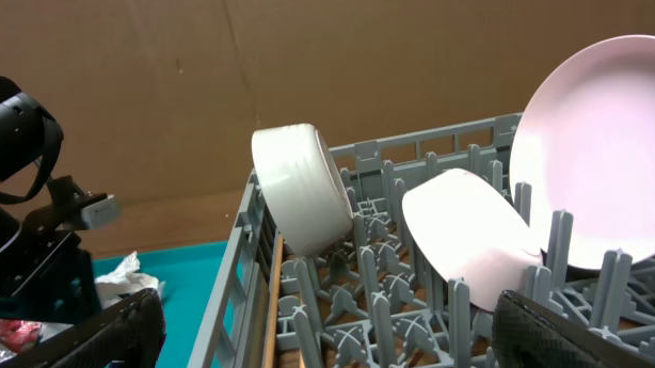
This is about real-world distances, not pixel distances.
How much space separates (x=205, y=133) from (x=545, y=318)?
60.2 centimetres

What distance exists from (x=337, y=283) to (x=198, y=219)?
302 millimetres

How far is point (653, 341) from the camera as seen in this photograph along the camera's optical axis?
0.223 meters

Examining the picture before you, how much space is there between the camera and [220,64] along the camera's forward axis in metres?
0.552

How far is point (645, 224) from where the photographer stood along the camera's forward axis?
24.8cm

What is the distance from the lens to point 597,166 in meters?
0.295

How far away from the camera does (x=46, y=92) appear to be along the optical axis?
580 millimetres

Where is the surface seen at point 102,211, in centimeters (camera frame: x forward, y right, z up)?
(34.2, -22.4, -2.8)

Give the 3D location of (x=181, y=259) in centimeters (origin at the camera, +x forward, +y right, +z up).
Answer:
(45.0, -19.0, -9.9)

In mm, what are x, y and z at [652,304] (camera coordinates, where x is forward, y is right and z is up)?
(269, 253, -94)

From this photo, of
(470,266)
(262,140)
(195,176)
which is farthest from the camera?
(195,176)

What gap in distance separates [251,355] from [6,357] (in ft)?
0.904

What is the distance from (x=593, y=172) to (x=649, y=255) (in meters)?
0.095

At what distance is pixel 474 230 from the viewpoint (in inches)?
9.46

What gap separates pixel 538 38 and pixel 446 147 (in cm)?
24.0

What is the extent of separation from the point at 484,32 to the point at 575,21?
135 mm

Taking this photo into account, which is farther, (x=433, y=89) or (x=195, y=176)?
(x=195, y=176)

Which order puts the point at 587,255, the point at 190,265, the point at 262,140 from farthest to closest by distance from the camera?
the point at 190,265
the point at 587,255
the point at 262,140

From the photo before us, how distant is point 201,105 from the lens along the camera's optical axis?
22.91 inches

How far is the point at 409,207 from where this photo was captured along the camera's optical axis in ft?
0.879

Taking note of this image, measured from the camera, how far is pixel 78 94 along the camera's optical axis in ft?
1.902

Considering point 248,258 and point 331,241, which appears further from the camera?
point 248,258

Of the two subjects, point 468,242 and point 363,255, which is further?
point 363,255
